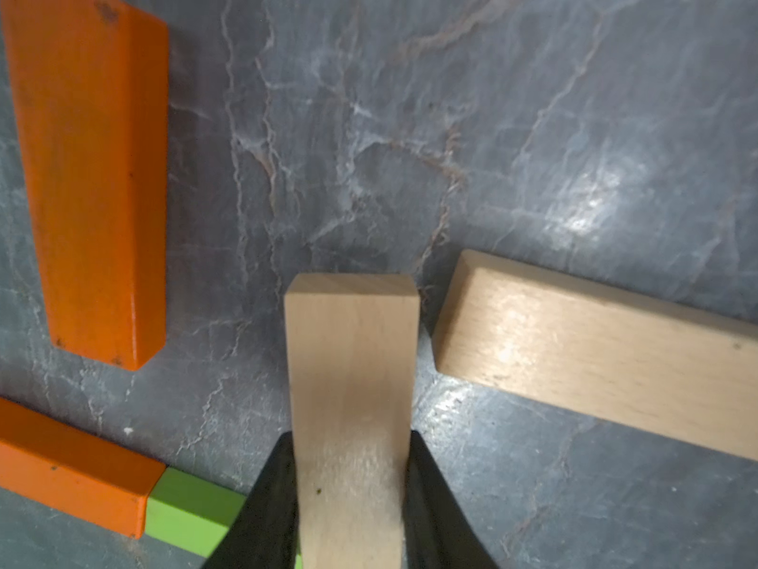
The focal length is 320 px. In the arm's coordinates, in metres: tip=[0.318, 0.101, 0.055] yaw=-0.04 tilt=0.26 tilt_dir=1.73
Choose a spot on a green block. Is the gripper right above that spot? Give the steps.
Green block: at (192, 508)
Where the gripper would land: (355, 457)
Gap right in the picture ≈ -0.068 m
Gap up in the picture ≈ -0.045 m
Picture right, in the arm's axes = (cos(yaw), sin(yaw)) = (cos(-0.04), sin(-0.04)) = (0.999, -0.040)
Picture up, in the arm's axes = (-sin(yaw), cos(yaw)) = (0.040, 0.999)
Move = gap right × picture right + gap up × picture up = -0.068 × (0.999, -0.040) + (-0.045) × (0.040, 0.999) = (-0.070, -0.042) m
Target = tip + move = (0.318, 0.101) + (-0.070, -0.042) = (0.248, 0.059) m
Length of the move = √((-0.070)² + (-0.042)²) = 0.082 m
Lined up (within 0.02 m)? 0.082 ≥ 0.02, so no
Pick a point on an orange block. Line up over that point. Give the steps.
Orange block: at (87, 52)
Where the gripper would land: (355, 457)
Gap right in the picture ≈ -0.065 m
Gap up in the picture ≈ 0.101 m
Picture right, in the arm's axes = (cos(yaw), sin(yaw)) = (cos(-0.04), sin(-0.04)) = (0.999, -0.040)
Picture up, in the arm's axes = (-sin(yaw), cos(yaw)) = (0.040, 0.999)
Move = gap right × picture right + gap up × picture up = -0.065 × (0.999, -0.040) + 0.101 × (0.040, 0.999) = (-0.061, 0.103) m
Target = tip + move = (0.318, 0.101) + (-0.061, 0.103) = (0.257, 0.204) m
Length of the move = √((-0.061)² + 0.103²) = 0.120 m
Lined up before moving (within 0.02 m)? 0.120 ≥ 0.02, so no
